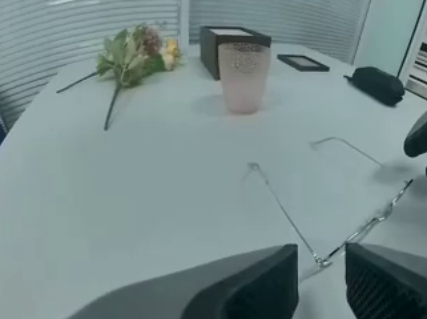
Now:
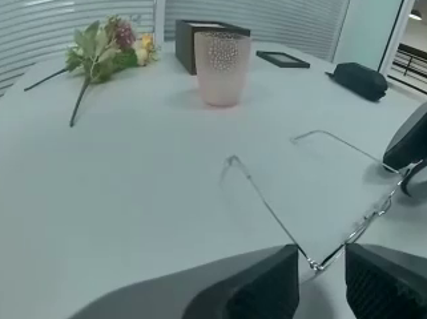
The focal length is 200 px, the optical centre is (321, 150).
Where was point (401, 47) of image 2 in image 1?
[423, 46]
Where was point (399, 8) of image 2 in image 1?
[422, 7]
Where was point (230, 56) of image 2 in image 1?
[252, 68]
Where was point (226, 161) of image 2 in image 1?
[247, 167]
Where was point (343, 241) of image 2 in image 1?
[345, 241]
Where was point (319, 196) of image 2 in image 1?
[331, 201]
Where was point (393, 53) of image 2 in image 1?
[415, 53]
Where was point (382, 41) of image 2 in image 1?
[404, 40]
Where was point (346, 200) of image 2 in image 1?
[355, 206]
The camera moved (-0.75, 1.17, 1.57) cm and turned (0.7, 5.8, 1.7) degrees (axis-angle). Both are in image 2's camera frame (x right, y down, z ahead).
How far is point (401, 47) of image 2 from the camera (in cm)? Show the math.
Same point in image 1: (423, 46)
Lens distortion: too large to triangulate
Depth by eye: about 219.0 cm
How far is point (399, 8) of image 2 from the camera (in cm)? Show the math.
Same point in image 1: (422, 7)
Lens distortion: too large to triangulate
Depth by eye: about 185.3 cm
